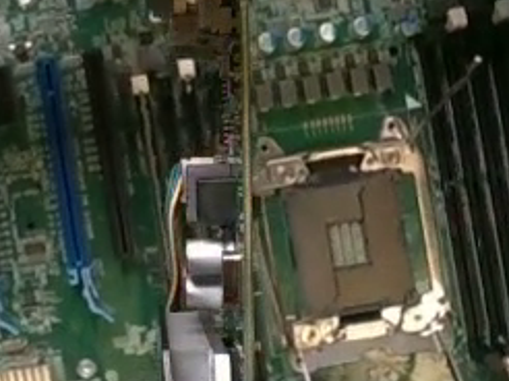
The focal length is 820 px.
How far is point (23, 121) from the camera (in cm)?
35.9
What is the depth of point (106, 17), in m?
0.360
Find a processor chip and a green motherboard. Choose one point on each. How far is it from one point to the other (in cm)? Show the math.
Processor chip: at (346, 226), depth ≈ 35.2 cm
Green motherboard: at (38, 108), depth ≈ 35.9 cm
Gap in the image plane ≈ 14.3 cm
Depth gap = 35.9 - 35.2 = 0.7 cm
Total distance = sqrt(gap in the image plane^2 + depth gap^2) = sqrt(14.3^2 + 0.7^2) = 14.3 cm
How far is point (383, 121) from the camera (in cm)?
35.4
